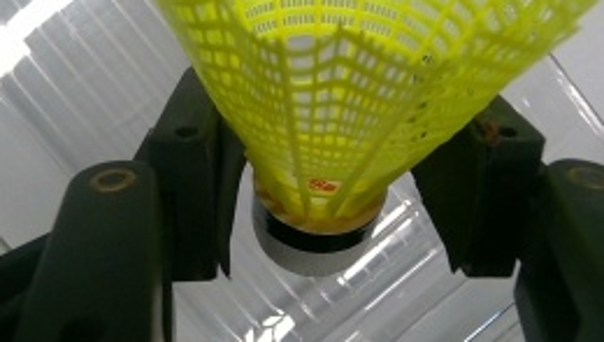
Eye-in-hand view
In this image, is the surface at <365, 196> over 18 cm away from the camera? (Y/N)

N.

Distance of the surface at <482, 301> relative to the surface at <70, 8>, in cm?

Somewhere around 21.8 cm.

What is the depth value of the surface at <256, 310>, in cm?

I'd say 22.3 cm.

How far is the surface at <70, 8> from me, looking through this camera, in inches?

Looks like 7.9 in.

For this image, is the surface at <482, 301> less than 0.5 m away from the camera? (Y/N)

Y.

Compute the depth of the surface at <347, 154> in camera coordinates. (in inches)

About 2.9 in from the camera.

